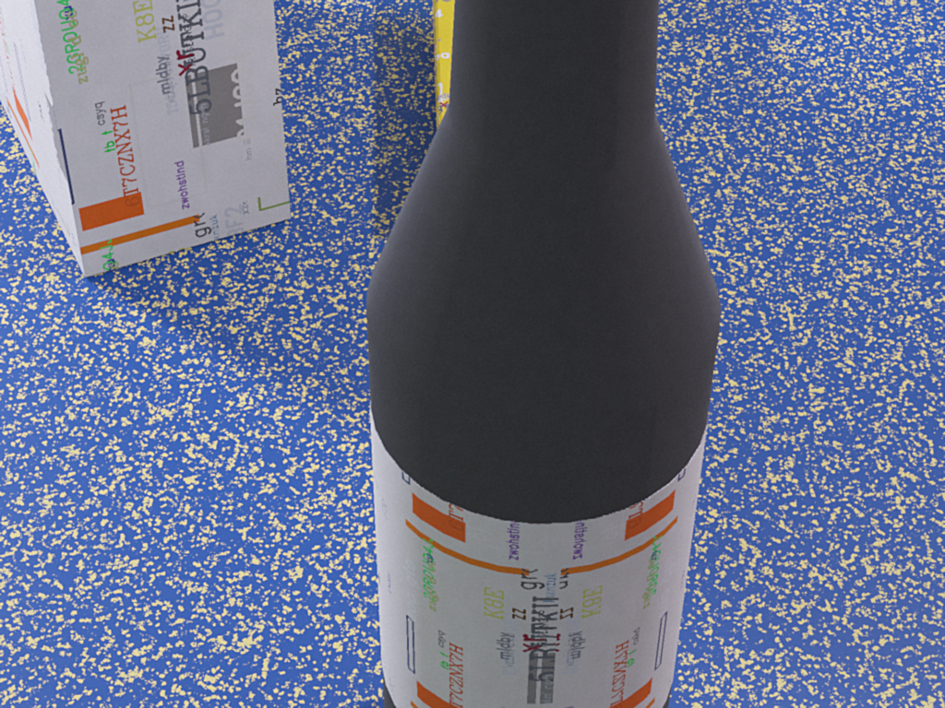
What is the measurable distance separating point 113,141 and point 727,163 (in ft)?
0.605

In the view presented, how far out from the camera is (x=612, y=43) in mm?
266

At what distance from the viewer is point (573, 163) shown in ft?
0.911

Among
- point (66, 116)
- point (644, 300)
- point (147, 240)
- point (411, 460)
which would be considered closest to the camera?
point (644, 300)

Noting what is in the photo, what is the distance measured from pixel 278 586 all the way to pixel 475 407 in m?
0.166

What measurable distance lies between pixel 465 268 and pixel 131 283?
0.835ft

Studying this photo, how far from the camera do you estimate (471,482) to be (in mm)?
309

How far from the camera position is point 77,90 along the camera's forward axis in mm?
486

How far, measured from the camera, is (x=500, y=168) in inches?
11.05

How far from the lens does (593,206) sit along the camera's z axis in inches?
11.11

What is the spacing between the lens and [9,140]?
572mm

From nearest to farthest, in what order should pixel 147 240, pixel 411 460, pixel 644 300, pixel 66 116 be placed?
pixel 644 300, pixel 411 460, pixel 66 116, pixel 147 240

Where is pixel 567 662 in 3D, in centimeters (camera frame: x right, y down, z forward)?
(1.7, 5.6, 34.0)

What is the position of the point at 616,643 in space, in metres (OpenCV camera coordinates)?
(0.026, 0.053, 0.341)

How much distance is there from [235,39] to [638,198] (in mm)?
236

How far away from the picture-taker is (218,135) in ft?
1.688

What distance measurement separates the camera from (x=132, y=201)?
0.517 metres

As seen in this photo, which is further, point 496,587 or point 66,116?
point 66,116

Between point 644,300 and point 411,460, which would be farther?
point 411,460

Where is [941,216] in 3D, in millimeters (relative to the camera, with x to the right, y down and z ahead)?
(137, -40, 549)

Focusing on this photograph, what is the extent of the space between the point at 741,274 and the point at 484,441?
244mm

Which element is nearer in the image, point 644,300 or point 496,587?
point 644,300

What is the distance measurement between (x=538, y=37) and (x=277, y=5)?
37.7 centimetres
